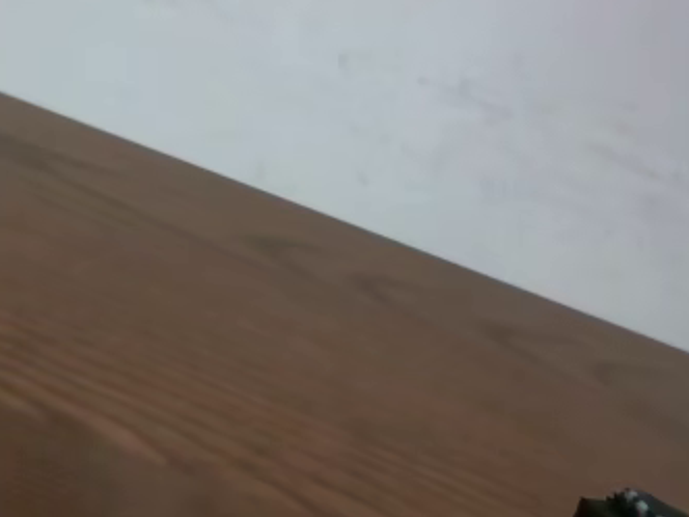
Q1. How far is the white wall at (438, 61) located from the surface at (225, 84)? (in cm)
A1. 18.0 cm

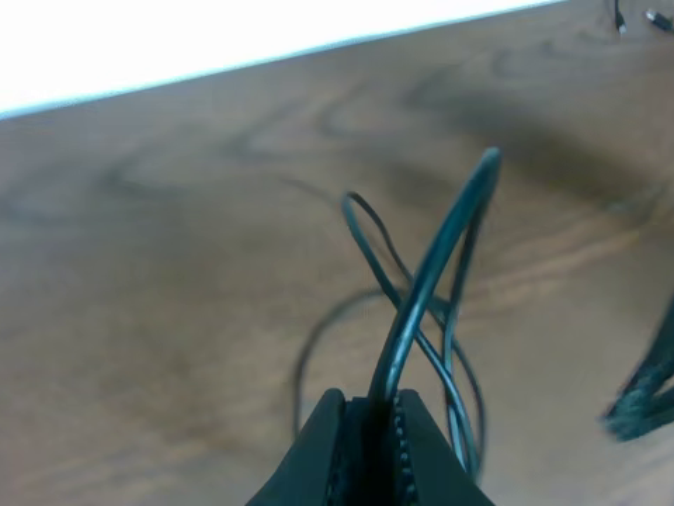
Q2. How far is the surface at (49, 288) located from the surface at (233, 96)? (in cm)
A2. 24.5 cm

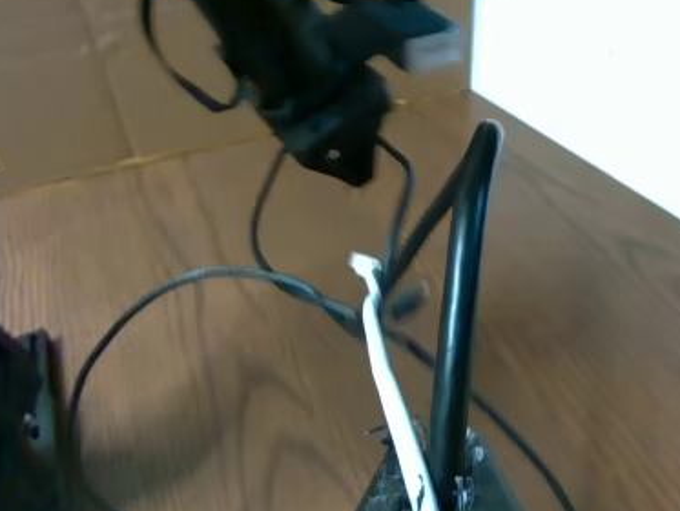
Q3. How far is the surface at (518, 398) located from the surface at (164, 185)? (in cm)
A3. 61.2 cm

